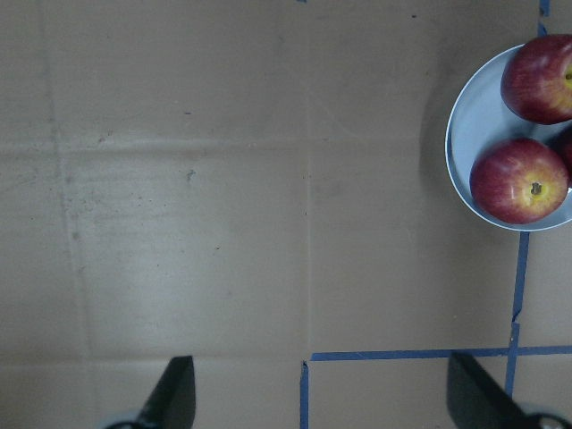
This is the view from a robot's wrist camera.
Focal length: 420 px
- How far apart sideways are the gripper tips and the apple @ column 519, row 179, and in what direction?
A: right by 19.0 centimeters
B: left by 19.0 centimeters
- A: right by 19.0 centimeters
- In the end effector frame, what up/down move lines me up with the apple @ column 519, row 179?
A: down by 6.8 centimeters
B: up by 6.8 centimeters
- B: up by 6.8 centimeters
- What is the distance between the camera and the apple @ column 519, row 179?
A: 36.4 centimeters
B: 25.4 centimeters
- A: 36.4 centimeters
